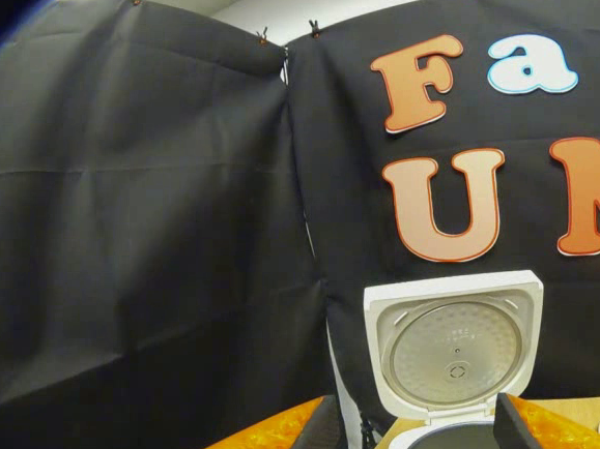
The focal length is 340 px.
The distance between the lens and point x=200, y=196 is 76.7cm.
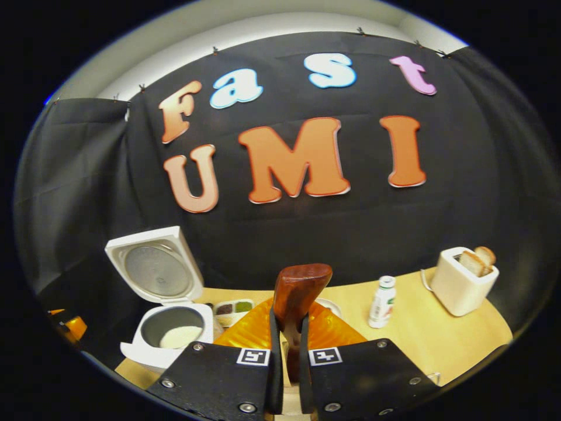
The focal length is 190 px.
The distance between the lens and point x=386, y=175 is 56.1cm.
